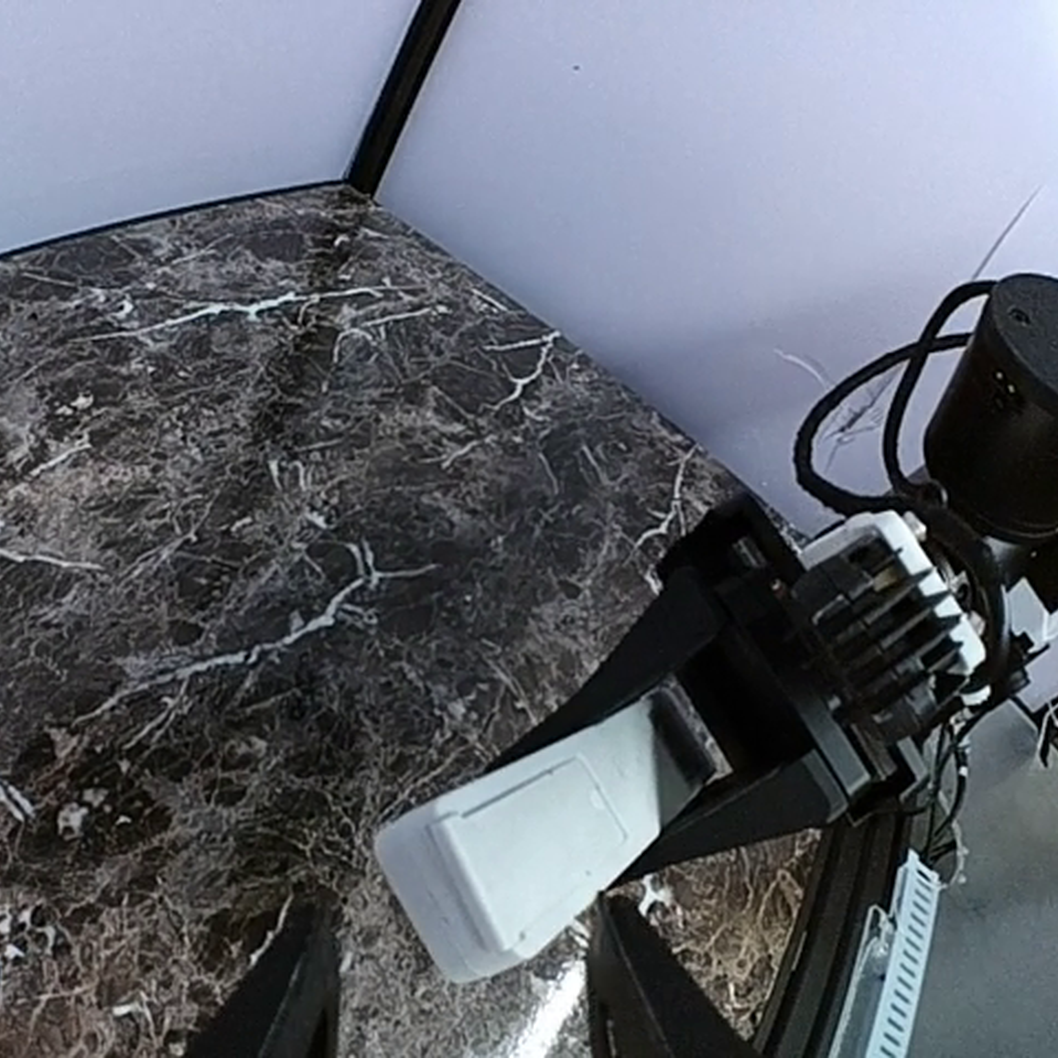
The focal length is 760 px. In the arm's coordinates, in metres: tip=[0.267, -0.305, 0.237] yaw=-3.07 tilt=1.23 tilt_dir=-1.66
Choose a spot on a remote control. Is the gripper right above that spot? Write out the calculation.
Remote control: at (521, 847)
Going straight down, the gripper lands at: (226, 1045)
Offset right in the image ≈ 0.026 m
Offset up in the image ≈ 0.027 m
Image right, in the arm's axes = (cos(yaw), sin(yaw)) = (cos(-3.07), sin(-3.07)) = (-0.997, -0.072)
Image up, in the arm's axes = (-sin(yaw), cos(yaw)) = (0.072, -0.997)
Move = offset right × image right + offset up × image up = 0.026 × (-0.997, -0.072) + 0.027 × (0.072, -0.997) = (-0.024, -0.029) m
Target = tip + move = (0.267, -0.305) + (-0.024, -0.029) = (0.243, -0.334) m
Distance to move = √((-0.024)² + (-0.029)²) = 0.038 m
Lined up (within 0.02 m)? 0.038 ≥ 0.02, so no
